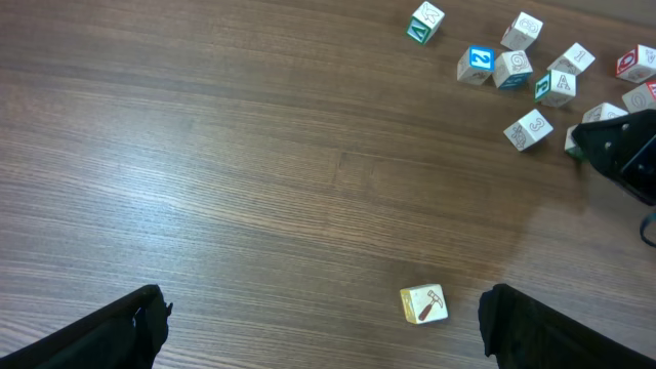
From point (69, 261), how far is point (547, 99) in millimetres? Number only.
541
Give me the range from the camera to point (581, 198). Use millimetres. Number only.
375
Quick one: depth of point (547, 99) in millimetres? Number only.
395
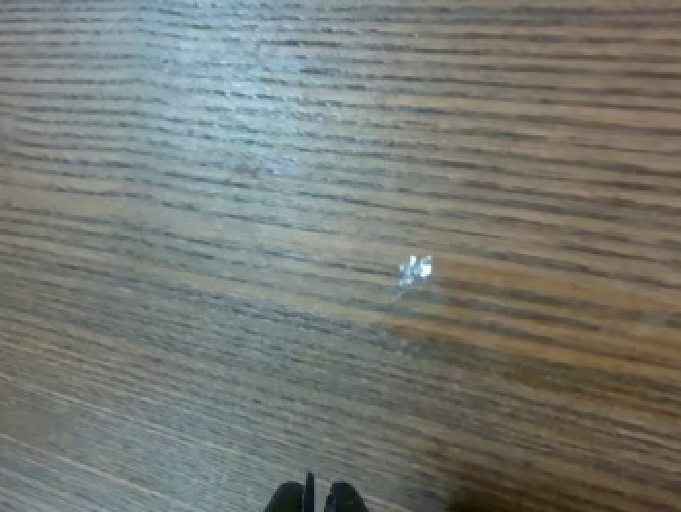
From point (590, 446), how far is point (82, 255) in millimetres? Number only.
107
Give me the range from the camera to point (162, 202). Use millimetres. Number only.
129
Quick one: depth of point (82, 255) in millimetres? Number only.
138
